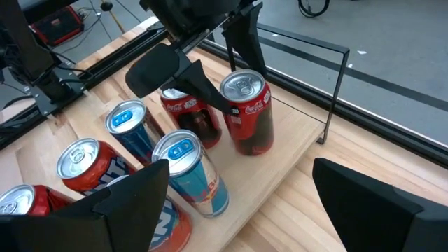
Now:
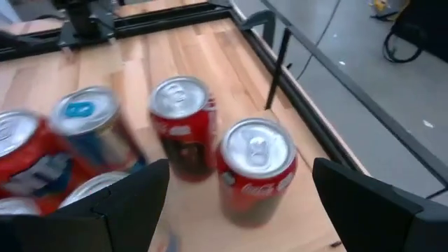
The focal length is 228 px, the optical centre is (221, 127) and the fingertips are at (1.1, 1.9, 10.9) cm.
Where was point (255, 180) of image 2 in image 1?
[250, 102]
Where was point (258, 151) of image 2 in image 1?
[243, 86]
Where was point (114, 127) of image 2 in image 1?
[147, 119]
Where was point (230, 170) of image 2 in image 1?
[233, 103]
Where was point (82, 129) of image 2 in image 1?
[130, 127]
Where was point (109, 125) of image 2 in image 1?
[145, 119]
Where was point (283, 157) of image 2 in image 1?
[259, 83]
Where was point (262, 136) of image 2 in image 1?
[241, 79]
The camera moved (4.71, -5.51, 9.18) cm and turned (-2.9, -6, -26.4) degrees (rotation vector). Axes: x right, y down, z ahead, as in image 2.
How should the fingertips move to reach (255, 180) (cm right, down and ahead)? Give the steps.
Same point in image 1: (250, 102)
Lens distortion: small
Without the rotation = (250, 102) rotated by (2.9, 6, 26.4) degrees = (285, 111)
Shift in y = 111 - 180 = -69 px
Pixels from centre = 111 - 127 = -16 px
Depth = (focal length * move down - pixels from centre * move ahead) / shift = (228 * (-5.51) - (-16) * 9.18) / (-69) = (-1256.28 - (-146.88)) / (-69) = -1109.4 / (-69) = 16.1 cm
Right of the camera = (x - centre x) * depth / focal length = (255 - 221) * 16.1 / 228 = 2.4 cm
Down from the camera = (y - centre y) * depth / focal length = (180 - 127) * 16.1 / 228 = 3.7 cm
From the fingertips = (right, down, depth) - fingertips = (2.4, 3.7, 16.1) - (1.1, 1.9, 10.9) = (1.3, 1.8, 5.2) cm
Would closing now pinch that exact spot? no
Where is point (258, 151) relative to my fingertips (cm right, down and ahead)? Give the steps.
Same point in image 1: (243, 86)
Lens distortion: small
Without the rotation = (243, 86) rotated by (2.9, 6, 26.4) degrees = (286, 93)
Shift in y = 93 - 151 = -58 px
Pixels from centre = 93 - 127 = -34 px
Depth = (focal length * move down - pixels from centre * move ahead) / shift = (228 * (-5.51) - (-34) * 9.18) / (-58) = (-1256.28 - (-312.12)) / (-58) = -944.16 / (-58) = 16.3 cm
Right of the camera = (x - centre x) * depth / focal length = (258 - 221) * 16.3 / 228 = 2.6 cm
Down from the camera = (y - centre y) * depth / focal length = (151 - 127) * 16.3 / 228 = 1.7 cm
From the fingertips = (right, down, depth) - fingertips = (2.6, 1.7, 16.3) - (1.1, 1.9, 10.9) = (1.5, -0.2, 5.4) cm
Would closing now pinch that exact spot? no
